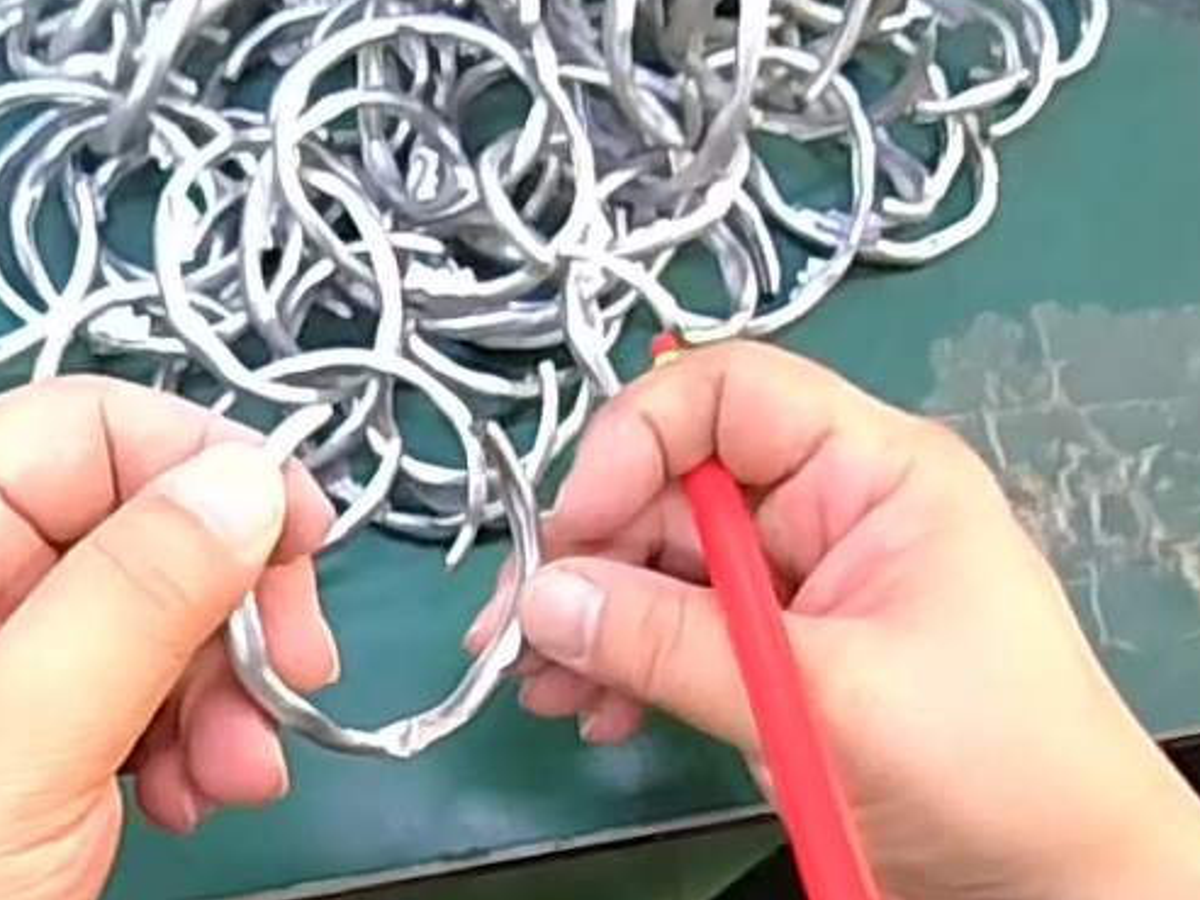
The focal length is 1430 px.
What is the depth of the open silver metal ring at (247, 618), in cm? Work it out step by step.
Edge pixels: (320, 404), (320, 747)
Physical size ≈ 5.5 cm
Size in pixels = 747 − 404 = 343 px
Distance from the camera = focal length × physical size / size in pixels = 1430 × 5.5 / 343 = 22.9 cm
